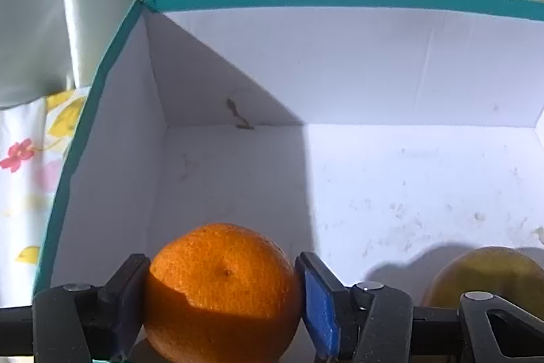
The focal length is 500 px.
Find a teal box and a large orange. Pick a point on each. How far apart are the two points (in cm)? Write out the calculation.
Teal box: pixel (111, 76), depth ≈ 24.6 cm
Large orange: pixel (222, 294), depth ≈ 11.8 cm
Difference across the image ≈ 8.8 cm
Depth difference = 24.6 − 11.8 = 12.8 cm
Straight-line distance = √(difference across the image² + depth difference²) = √(8.8² + 12.8²) = 15.5 cm
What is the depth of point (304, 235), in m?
0.284
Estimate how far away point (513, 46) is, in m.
0.277
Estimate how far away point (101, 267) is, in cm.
21.9
